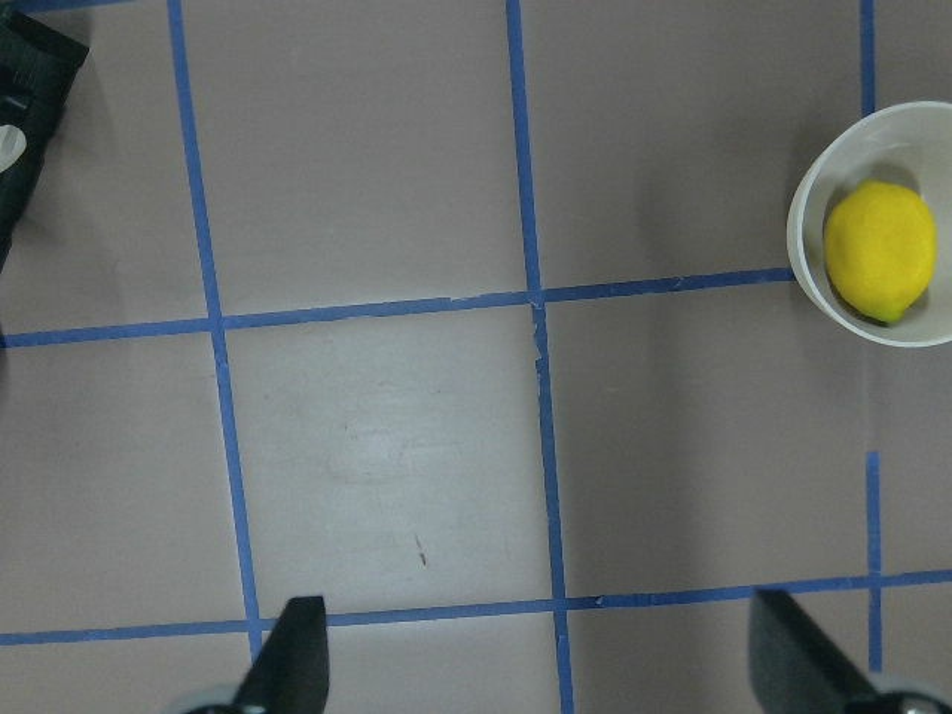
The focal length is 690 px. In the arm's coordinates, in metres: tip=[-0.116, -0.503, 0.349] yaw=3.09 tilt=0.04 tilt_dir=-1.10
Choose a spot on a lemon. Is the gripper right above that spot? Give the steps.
Lemon: at (881, 250)
Going straight down, the gripper lands at: (510, 400)
Error right in the picture ~ 0.237 m
Error up in the picture ~ 0.099 m
Picture right, in the arm's axes = (cos(yaw), sin(yaw)) = (cos(3.09), sin(3.09)) = (-0.999, 0.052)
Picture up, in the arm's axes = (-sin(yaw), cos(yaw)) = (-0.052, -0.999)
Move = error right * picture right + error up * picture up = 0.237 * (-0.999, 0.052) + 0.099 * (-0.052, -0.999) = (-0.242, -0.087) m
Target = tip + move = (-0.116, -0.503) + (-0.242, -0.087) = (-0.358, -0.590) m
Distance to move = sqrt((-0.242)**2 + (-0.087)**2) = 0.257 m
Lined up (within 0.02 m)? 0.257 >= 0.02, so no
